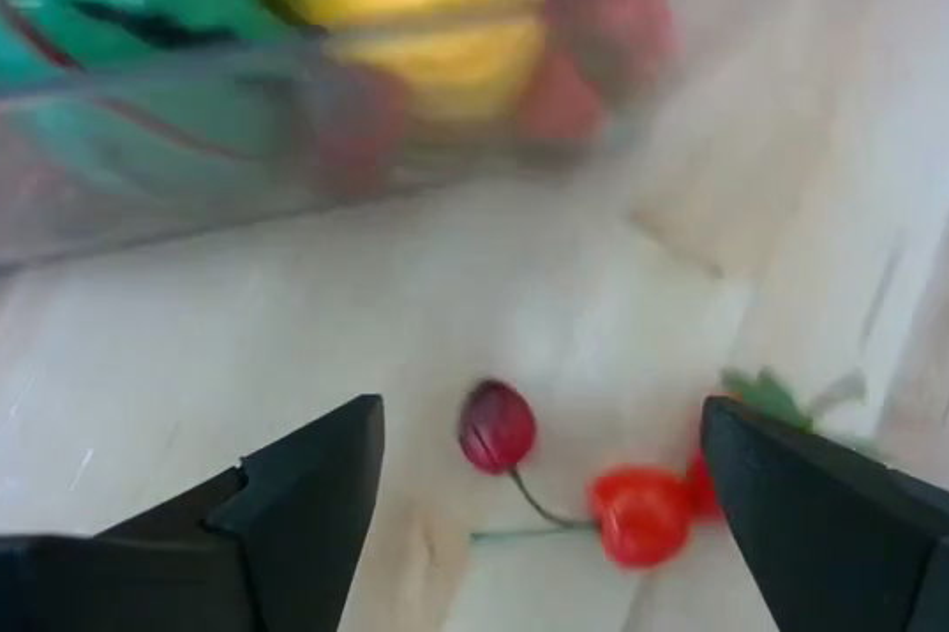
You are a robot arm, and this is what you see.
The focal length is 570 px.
Input: To point my fingers straight at the red toy tomato at x=639, y=496, up or down in my image?
Output: Down
Input: Looking at this frame, should the TCP go left to align with the red toy tomato at x=639, y=496? Yes or no?
Output: No
Input: if the hand moves 3.1 cm straight ahead, does it still fall short of the red toy tomato at x=639, y=496
Yes or no?
Output: No
